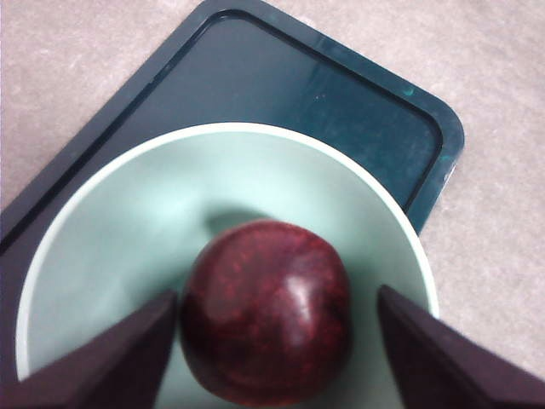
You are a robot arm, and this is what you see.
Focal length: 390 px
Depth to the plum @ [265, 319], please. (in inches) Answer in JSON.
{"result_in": 4.2}
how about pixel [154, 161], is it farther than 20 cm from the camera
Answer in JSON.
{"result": false}
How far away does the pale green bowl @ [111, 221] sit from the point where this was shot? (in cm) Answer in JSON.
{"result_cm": 14.1}
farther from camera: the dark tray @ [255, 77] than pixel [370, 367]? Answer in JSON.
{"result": true}
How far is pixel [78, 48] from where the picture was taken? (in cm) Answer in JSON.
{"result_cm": 21.3}
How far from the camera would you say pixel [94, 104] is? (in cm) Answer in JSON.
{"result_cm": 20.2}
